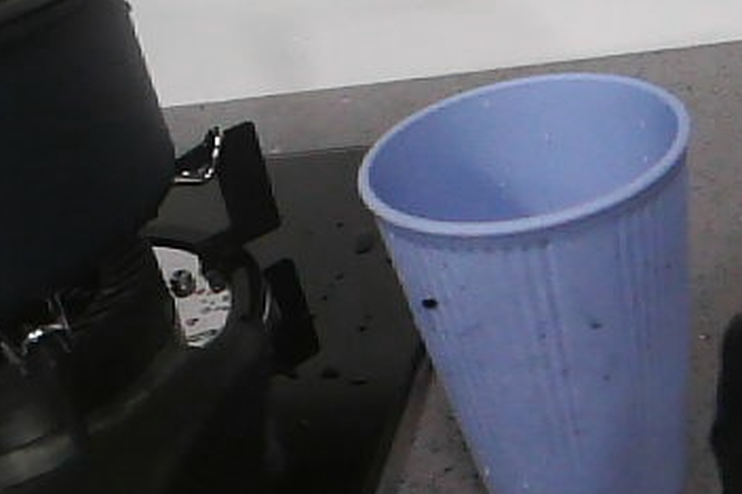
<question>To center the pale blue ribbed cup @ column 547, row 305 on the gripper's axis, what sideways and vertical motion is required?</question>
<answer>Right by 1.0 centimeters, then down by 4.9 centimeters</answer>
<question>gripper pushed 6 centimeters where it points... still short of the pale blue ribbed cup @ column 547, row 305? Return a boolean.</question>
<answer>True</answer>
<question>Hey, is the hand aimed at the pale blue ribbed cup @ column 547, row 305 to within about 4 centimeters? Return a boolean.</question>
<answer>False</answer>
